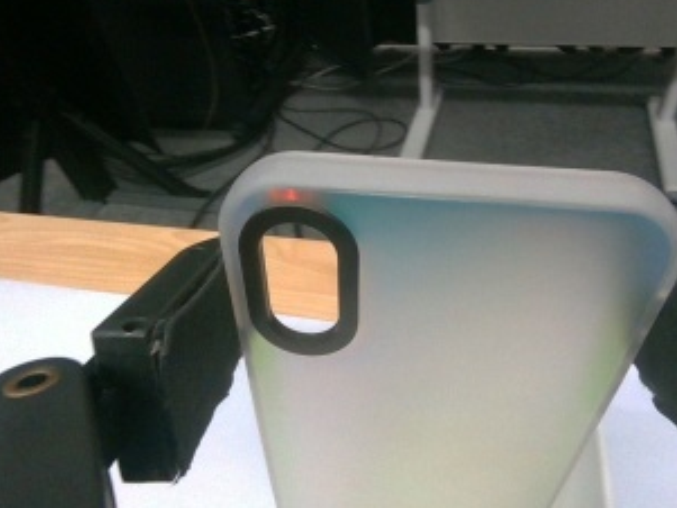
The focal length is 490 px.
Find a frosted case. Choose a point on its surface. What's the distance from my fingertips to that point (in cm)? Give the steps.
Where the fingertips would meet: at (419, 274), depth ≈ 11.2 cm
Frosted case: at (446, 349), depth ≈ 7.9 cm
Ahead = object depth - fingertip depth = 7.9 - 11.2 = -3.3 cm
Right of the fingertips ≈ 0.2 cm
Down from the fingertips ≈ 1.0 cm
Straight-line distance = √(ahead² + right² + down²) = √((-3.3)² + 0.2² + 1.0²) = 3.5 cm
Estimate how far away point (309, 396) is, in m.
0.09
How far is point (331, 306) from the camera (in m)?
0.39
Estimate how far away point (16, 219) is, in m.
0.50
